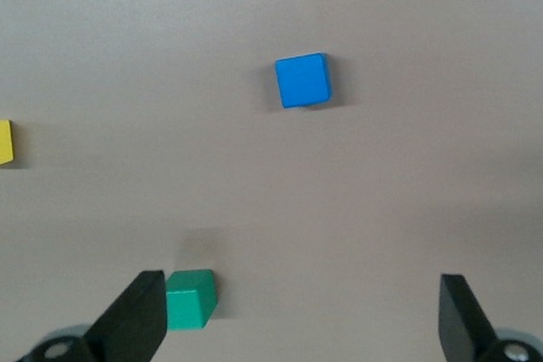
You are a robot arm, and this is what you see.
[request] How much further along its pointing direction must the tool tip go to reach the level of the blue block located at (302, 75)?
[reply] The forward offset of the blue block located at (302, 75) from the gripper's fingertips along the gripper's axis is 32 cm.
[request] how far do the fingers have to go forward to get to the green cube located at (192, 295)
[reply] Depth-wise, along the approach, the green cube located at (192, 295) lies in front of the fingers by 34 cm.
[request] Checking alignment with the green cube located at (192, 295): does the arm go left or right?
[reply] To line up with the green cube located at (192, 295), the gripper must shift left.
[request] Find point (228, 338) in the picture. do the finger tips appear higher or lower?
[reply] The finger tips are higher in the picture.
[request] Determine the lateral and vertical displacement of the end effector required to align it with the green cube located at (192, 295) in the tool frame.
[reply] The sideways and vertical offset from the gripper's axis to the green cube located at (192, 295) is 15 cm left and 18 cm down.
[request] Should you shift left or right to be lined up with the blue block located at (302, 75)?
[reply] Relative to the gripper, the blue block located at (302, 75) is on the left.
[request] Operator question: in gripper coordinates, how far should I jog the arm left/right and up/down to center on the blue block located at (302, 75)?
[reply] To line the gripper up with the blue block located at (302, 75) in its own frame, it should move 2 cm left and 6 cm up.
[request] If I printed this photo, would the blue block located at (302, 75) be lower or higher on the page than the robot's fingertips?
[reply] The blue block located at (302, 75) is higher in the photo.
